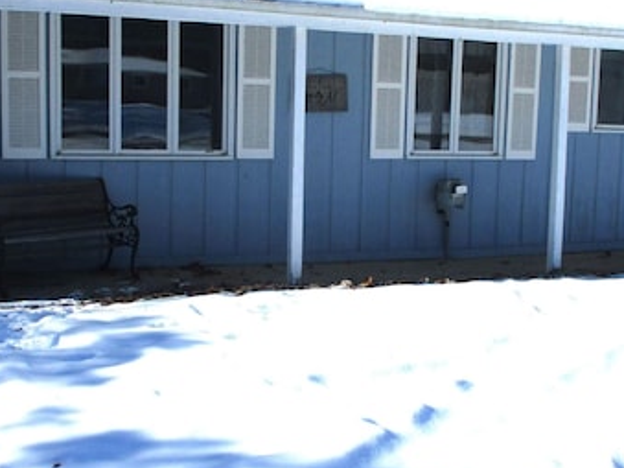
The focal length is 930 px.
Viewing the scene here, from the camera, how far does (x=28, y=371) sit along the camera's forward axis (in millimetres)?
4666

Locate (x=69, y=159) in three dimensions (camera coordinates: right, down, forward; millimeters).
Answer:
(-2081, -639, 7953)

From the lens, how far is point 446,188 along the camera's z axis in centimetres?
918

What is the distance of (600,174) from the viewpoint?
10.0m

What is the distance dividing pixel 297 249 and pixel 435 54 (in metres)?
2.89

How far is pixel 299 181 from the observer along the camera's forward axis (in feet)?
24.5

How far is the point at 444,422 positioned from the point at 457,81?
5.76m

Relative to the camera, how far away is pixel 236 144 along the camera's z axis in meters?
8.51

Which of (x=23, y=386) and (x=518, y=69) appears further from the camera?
(x=518, y=69)

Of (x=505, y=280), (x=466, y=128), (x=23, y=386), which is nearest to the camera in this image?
(x=23, y=386)

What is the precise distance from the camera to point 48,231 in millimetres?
7259

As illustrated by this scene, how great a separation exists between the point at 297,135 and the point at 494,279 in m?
2.17

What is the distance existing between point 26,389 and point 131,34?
4.49m

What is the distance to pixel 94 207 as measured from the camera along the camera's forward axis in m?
7.83

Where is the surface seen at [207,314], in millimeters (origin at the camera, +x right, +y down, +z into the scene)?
(-684, 521, 6071)

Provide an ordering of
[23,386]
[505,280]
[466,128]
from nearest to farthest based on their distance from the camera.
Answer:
1. [23,386]
2. [505,280]
3. [466,128]

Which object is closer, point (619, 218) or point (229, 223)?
point (229, 223)

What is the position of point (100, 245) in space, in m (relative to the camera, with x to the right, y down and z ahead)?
(-1.81, 0.10, 7.97)

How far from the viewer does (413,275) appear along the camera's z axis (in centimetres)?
837

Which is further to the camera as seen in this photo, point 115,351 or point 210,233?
point 210,233

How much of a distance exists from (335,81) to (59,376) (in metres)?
4.97

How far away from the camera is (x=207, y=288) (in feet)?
24.2

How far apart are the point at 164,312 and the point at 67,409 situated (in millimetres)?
2042
